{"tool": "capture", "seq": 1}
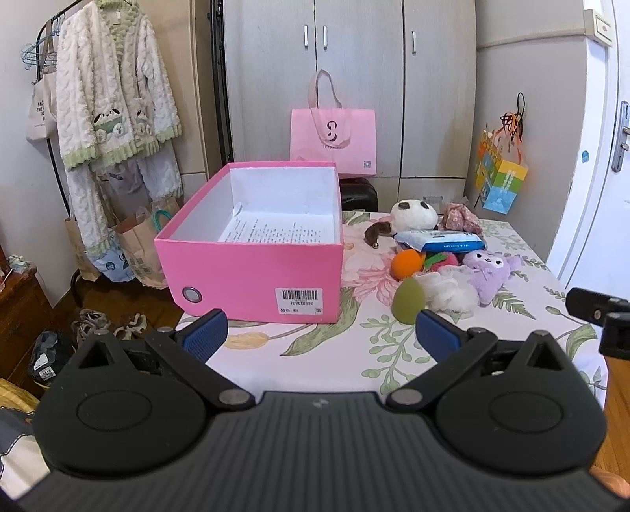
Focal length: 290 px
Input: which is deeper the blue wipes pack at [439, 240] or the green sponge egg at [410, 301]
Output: the blue wipes pack
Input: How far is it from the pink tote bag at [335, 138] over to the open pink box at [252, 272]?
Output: 0.83 m
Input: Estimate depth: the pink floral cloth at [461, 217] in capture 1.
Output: 0.43 m
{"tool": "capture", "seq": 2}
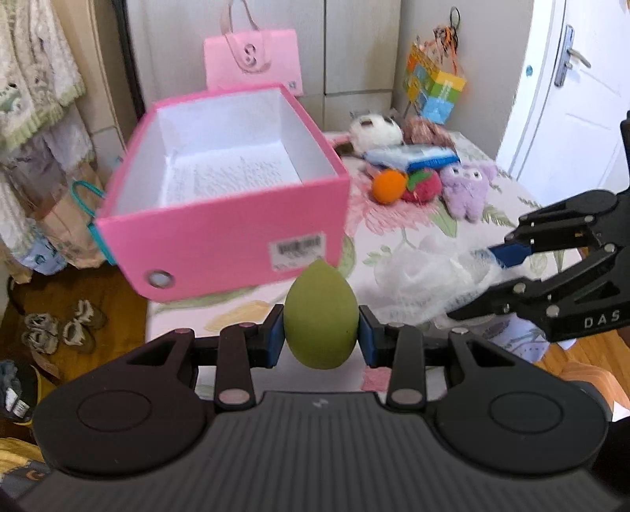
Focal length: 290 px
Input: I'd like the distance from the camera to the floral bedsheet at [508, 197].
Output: 0.39 m
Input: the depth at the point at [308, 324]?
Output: 0.13 m
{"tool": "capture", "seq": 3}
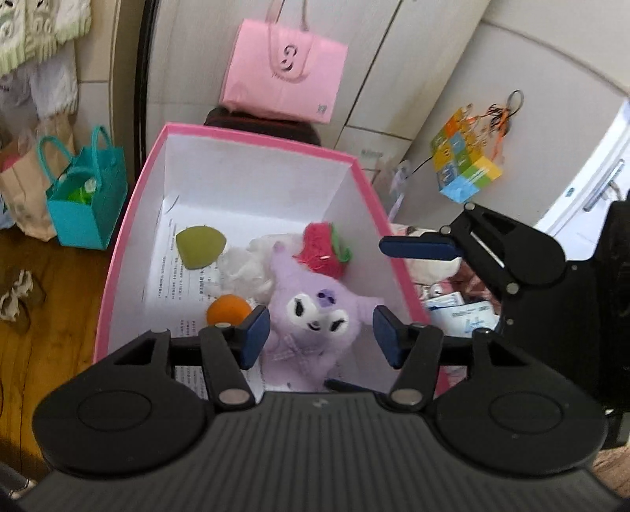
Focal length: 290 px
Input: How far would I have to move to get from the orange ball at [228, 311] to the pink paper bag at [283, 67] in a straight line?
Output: 0.70 m
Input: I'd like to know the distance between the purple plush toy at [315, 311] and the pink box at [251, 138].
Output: 0.17 m
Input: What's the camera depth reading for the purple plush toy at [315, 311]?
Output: 0.21 m
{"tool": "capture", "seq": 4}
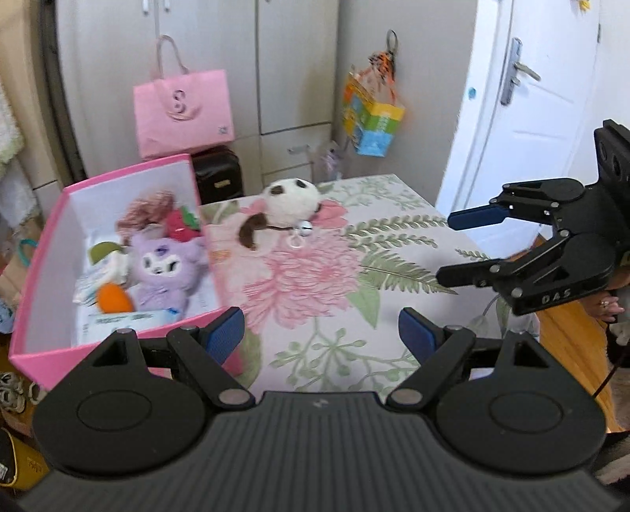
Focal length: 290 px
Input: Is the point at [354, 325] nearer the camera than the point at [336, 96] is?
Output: yes
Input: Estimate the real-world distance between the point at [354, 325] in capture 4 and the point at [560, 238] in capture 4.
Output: 0.22 m
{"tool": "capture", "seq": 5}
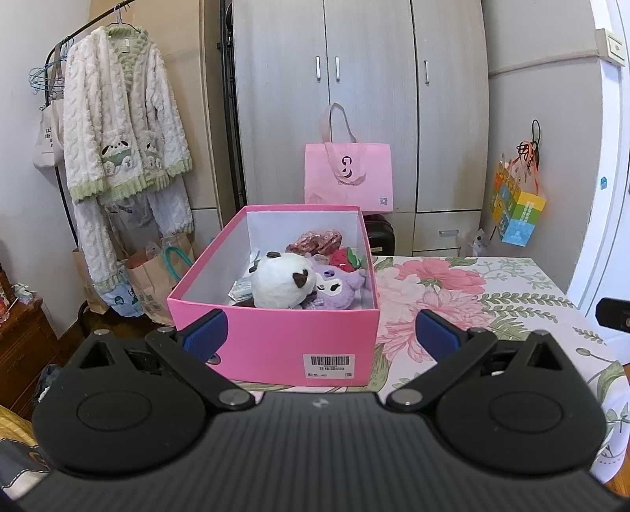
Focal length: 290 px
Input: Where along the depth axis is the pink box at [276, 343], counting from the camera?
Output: 0.26 m
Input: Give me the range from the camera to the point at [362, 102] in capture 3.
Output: 0.95 m
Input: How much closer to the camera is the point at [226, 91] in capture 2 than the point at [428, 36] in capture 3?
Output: 0.40 m
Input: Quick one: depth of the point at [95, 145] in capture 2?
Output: 0.91 m
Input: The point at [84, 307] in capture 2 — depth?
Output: 0.88 m
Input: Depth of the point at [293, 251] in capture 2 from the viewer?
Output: 0.25 m
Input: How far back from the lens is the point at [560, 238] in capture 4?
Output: 0.15 m
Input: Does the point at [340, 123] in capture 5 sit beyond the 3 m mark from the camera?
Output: no
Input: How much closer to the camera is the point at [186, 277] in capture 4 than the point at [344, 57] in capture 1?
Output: 0.66 m
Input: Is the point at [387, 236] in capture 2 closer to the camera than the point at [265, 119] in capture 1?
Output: yes
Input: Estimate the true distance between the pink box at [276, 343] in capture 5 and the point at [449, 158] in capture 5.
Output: 1.11 m
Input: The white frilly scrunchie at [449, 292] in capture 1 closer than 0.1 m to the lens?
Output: no
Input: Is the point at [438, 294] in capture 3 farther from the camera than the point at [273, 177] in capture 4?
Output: no
